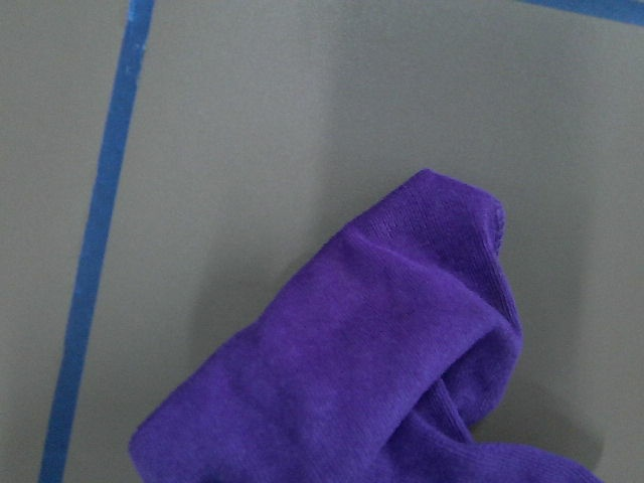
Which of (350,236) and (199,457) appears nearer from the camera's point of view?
(199,457)

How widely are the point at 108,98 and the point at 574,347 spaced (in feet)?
0.729

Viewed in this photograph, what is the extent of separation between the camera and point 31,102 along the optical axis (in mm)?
193

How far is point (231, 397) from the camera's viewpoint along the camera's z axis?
0.148m

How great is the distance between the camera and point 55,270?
19.4cm

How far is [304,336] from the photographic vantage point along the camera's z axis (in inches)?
6.17

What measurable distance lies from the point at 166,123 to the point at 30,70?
0.061 metres

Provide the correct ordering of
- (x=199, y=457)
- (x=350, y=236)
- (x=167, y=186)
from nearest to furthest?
(x=199, y=457) < (x=350, y=236) < (x=167, y=186)

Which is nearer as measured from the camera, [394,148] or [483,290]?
[483,290]

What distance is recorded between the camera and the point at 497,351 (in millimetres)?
172

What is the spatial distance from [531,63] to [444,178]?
0.067 m

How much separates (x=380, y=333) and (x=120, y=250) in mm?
114

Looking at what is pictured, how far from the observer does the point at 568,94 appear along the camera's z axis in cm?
19.6

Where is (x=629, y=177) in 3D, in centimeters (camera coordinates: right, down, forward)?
(13.0, -2.6, 19.7)

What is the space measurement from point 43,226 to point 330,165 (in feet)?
0.401

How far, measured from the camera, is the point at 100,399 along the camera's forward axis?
195 millimetres

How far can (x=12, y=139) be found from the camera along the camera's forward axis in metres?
0.193

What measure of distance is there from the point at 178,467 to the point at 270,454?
0.093 ft

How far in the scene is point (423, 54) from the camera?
0.195 metres

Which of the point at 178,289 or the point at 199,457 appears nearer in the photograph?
the point at 199,457

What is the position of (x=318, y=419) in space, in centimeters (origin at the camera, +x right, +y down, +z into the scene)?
(-0.1, 5.5, 14.3)

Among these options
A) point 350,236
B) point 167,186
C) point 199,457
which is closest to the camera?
point 199,457

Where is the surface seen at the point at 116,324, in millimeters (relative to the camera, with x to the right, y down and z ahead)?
(-87, 35, 195)
